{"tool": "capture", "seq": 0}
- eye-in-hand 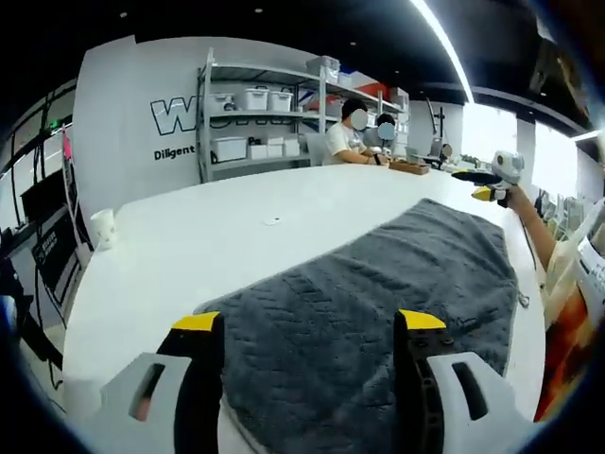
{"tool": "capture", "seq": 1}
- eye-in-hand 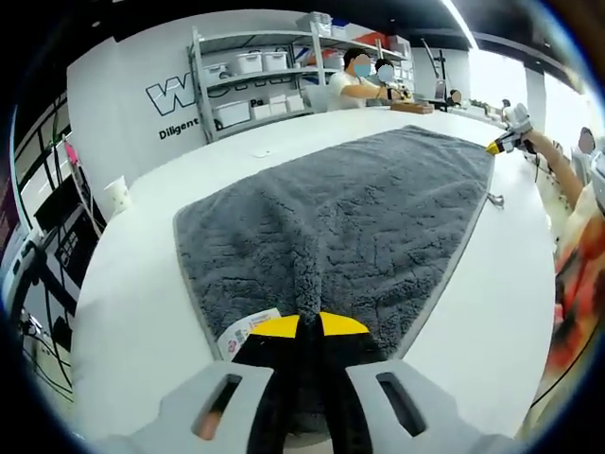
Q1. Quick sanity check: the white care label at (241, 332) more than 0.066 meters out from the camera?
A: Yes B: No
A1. A

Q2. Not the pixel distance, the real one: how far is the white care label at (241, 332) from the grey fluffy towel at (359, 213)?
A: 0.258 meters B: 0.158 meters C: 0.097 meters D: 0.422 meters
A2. B

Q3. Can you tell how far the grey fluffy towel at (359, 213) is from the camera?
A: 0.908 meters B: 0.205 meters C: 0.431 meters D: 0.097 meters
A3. B

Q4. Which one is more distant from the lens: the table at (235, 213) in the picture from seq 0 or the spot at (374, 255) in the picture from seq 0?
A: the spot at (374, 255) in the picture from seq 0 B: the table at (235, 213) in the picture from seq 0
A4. B

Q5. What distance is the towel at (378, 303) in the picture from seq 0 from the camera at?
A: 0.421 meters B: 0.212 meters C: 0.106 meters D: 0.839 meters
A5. B

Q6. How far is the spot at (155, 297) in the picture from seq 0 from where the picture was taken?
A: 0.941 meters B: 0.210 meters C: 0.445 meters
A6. B

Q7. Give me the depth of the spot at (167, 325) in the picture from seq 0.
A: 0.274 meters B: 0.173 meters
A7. B

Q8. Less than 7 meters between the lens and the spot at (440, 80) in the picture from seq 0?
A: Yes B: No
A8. A

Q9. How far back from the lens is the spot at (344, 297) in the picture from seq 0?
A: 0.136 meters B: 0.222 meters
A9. B

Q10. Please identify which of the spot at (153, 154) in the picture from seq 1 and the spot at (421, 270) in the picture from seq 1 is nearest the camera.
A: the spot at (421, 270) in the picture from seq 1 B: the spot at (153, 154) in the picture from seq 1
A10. A

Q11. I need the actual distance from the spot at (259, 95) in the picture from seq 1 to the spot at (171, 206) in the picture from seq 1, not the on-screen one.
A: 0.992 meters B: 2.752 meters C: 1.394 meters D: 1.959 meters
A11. B

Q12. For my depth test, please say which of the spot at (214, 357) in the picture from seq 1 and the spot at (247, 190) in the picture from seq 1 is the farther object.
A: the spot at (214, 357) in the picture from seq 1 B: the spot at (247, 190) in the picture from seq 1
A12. B

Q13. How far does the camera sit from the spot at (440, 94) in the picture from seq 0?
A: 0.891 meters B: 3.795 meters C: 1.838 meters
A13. B

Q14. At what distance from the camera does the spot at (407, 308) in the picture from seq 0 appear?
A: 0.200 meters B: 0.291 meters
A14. A

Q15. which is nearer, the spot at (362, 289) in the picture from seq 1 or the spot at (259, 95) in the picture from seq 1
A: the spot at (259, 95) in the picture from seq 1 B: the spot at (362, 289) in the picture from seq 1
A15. B

